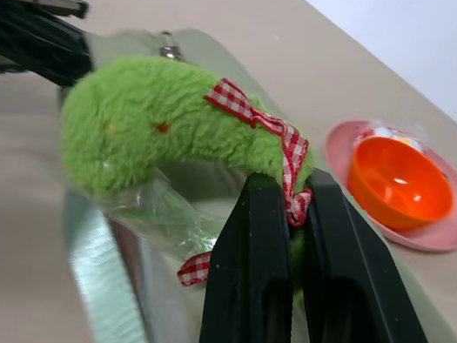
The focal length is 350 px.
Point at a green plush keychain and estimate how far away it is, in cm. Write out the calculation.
Location: (143, 113)
Opposite edges: (62, 115), (311, 154)
Size in the image = √((311 - 62)² + (154 - 115)²) = 252 px
Physical size ≈ 6.3 cm
Distance = focal length · physical size / size in the image = 350 · 6.3 / 252 = 8.8 cm
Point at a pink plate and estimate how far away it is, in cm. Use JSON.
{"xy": [448, 235], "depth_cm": 37.8}
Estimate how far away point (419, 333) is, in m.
0.054
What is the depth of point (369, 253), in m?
0.065
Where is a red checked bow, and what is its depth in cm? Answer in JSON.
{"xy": [225, 96], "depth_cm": 8.9}
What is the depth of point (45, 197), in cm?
27.7
